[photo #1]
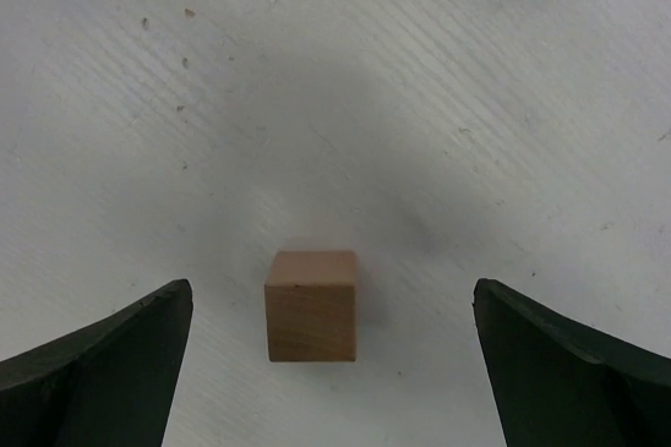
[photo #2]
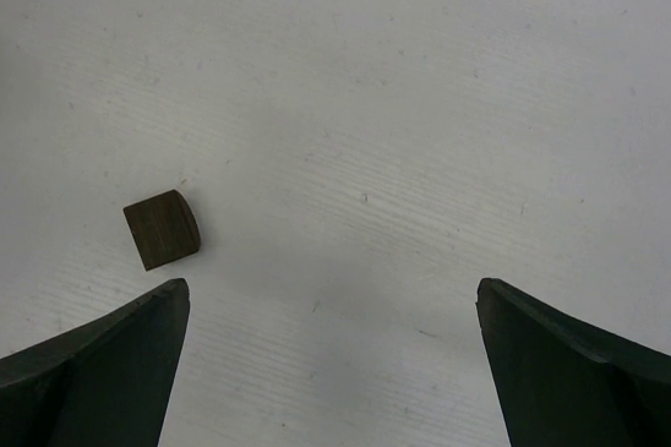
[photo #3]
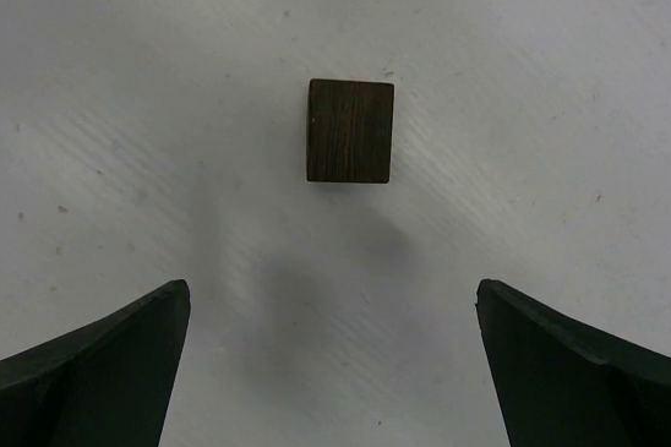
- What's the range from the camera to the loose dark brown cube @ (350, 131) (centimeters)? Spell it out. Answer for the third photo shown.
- Seventeen centimetres.
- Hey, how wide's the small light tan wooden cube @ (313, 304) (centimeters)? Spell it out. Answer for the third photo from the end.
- Three centimetres.
